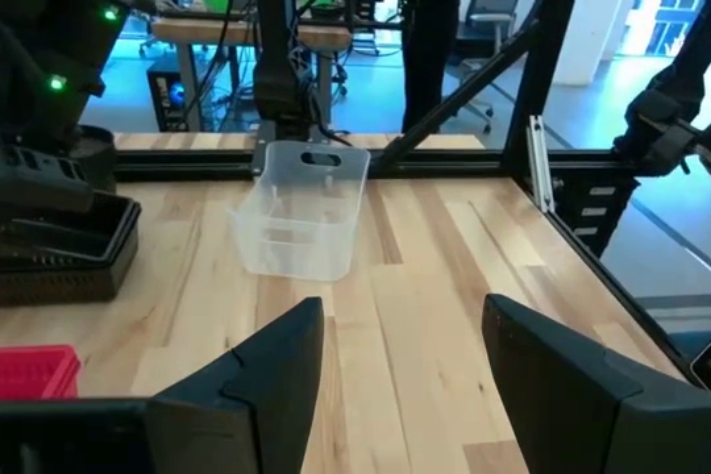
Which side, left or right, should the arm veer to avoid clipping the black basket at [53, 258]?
Right
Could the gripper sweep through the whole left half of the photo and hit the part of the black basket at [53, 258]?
Yes
